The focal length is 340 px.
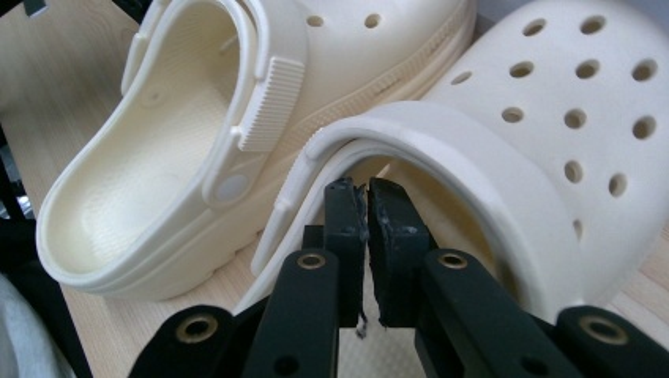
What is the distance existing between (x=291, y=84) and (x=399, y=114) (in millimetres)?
54

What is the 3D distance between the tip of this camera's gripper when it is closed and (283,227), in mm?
33

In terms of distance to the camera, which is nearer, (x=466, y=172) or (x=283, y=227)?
(x=466, y=172)

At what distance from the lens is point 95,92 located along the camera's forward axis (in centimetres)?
27.1

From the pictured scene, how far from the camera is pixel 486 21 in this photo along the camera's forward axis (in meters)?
0.204

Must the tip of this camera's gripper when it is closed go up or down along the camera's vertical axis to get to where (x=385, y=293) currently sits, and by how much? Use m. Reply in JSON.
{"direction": "down", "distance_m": 0.018}

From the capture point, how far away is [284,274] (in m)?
0.067

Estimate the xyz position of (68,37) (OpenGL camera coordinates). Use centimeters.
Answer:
(-23.9, 13.7, -30.7)

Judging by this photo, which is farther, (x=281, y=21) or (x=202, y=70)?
(x=202, y=70)

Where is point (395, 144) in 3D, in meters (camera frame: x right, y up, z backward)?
(0.015, 0.011, -0.082)

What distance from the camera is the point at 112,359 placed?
0.605 ft

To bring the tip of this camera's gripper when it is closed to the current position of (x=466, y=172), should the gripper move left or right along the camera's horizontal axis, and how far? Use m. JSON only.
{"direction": "right", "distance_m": 0.019}

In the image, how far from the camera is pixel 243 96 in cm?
12.0

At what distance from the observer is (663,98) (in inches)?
3.71

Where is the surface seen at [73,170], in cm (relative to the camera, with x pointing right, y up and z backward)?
(-13.2, 0.9, -17.3)

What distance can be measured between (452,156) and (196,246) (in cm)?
12.9

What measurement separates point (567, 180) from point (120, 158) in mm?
199

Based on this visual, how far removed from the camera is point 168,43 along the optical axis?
15.7 centimetres

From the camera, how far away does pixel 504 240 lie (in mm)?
72

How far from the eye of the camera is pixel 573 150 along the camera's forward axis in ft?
0.311

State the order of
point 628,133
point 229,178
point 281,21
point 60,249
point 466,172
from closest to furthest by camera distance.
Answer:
1. point 466,172
2. point 628,133
3. point 281,21
4. point 229,178
5. point 60,249

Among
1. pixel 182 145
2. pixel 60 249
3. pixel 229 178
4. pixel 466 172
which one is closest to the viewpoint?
pixel 466 172

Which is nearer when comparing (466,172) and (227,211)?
(466,172)

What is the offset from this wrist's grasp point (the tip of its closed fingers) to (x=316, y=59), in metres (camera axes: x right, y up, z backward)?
(-0.016, 0.058, -0.023)

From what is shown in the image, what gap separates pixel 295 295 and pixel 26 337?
0.227 metres

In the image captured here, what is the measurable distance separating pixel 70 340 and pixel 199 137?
143mm

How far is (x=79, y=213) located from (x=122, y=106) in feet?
0.195
